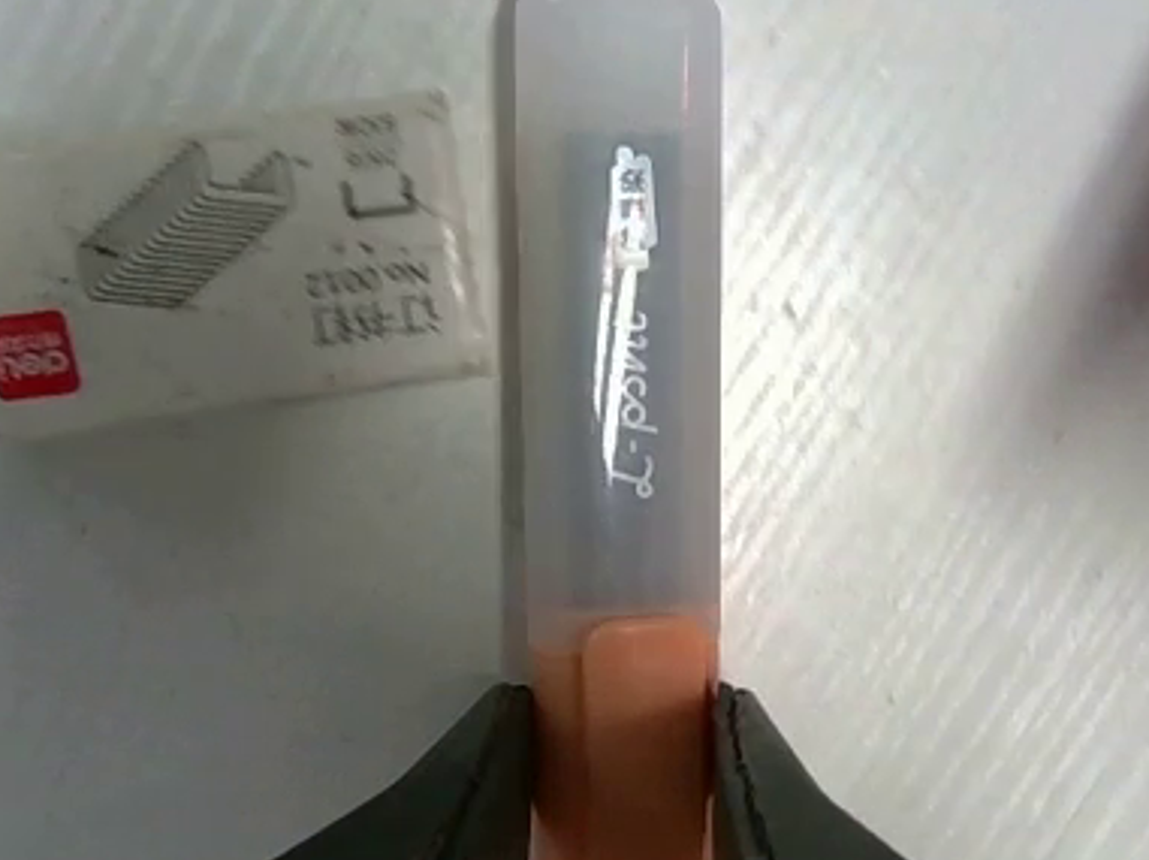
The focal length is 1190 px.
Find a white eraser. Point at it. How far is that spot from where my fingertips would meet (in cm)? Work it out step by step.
Where the fingertips would meet: pixel (623, 717), depth ≈ 14.9 cm
White eraser: pixel (272, 258), depth ≈ 12.3 cm
Forward = object depth - fingertip depth = 12.3 - 14.9 = -2.6 cm
Right of the fingertips ≈ -3.6 cm
Down from the fingertips ≈ -5.1 cm
Distance = √(forward² + right² + down²) = √((-2.6)² + (-3.6)² + (-5.1)²) = 6.8 cm
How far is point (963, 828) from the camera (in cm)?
16.9
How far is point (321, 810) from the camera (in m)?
0.15
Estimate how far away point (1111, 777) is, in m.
0.17
